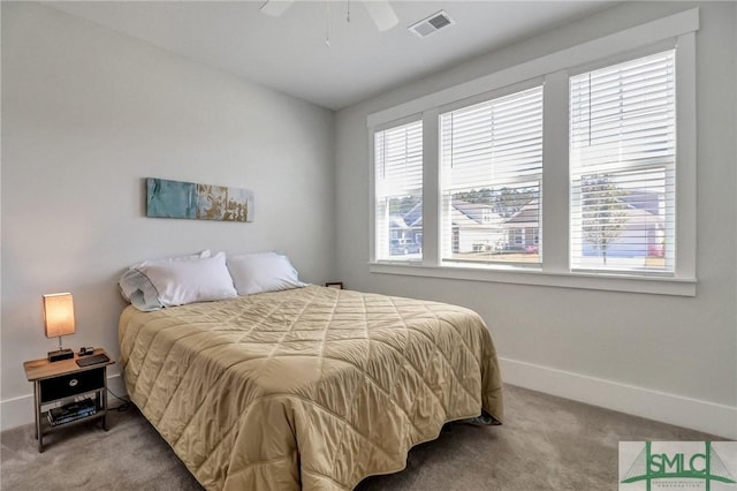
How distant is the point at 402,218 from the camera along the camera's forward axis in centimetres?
375

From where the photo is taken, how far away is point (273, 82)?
3510mm

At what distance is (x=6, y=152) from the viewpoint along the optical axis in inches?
86.7

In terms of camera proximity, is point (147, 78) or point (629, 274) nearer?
point (629, 274)

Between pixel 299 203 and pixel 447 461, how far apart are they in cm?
292

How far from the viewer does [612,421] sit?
2240 millimetres

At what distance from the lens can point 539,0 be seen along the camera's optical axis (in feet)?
7.72

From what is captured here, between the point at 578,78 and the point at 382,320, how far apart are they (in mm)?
2288

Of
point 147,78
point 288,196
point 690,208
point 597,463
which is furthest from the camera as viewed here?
point 288,196

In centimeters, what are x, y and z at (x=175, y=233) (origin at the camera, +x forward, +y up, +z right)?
(296, 10, -164)

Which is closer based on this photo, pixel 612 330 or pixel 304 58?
pixel 612 330

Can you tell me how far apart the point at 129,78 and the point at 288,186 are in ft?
5.30

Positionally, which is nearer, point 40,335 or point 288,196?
point 40,335

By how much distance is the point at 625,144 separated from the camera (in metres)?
2.38

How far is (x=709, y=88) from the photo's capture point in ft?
6.89

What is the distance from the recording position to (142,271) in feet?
8.46

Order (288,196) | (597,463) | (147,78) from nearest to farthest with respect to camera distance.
1. (597,463)
2. (147,78)
3. (288,196)

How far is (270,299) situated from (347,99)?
2486mm

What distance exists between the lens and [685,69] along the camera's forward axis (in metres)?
2.15

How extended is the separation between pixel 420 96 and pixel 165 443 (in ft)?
11.3

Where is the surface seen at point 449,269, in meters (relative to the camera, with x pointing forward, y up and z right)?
(3.25, -0.22, 0.76)

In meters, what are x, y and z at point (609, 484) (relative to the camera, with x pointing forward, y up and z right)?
(1.64, -1.12, 1.13)

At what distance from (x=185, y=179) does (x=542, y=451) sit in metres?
3.24
